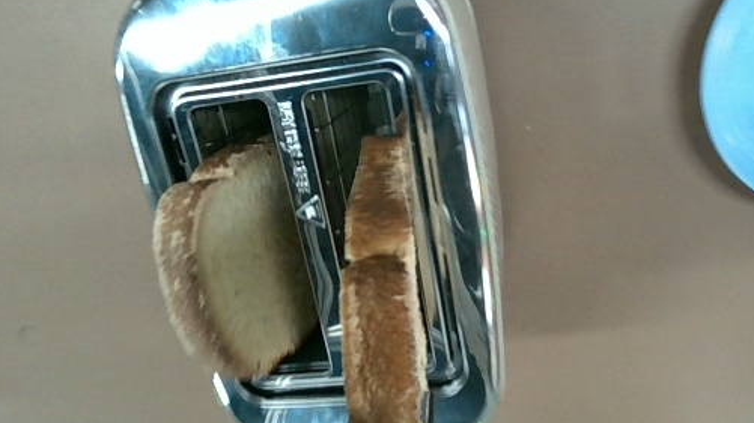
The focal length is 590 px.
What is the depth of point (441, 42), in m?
0.232
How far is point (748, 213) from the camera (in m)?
0.426
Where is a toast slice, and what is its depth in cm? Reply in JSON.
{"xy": [383, 318], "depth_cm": 14.1}
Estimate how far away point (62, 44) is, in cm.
43.2
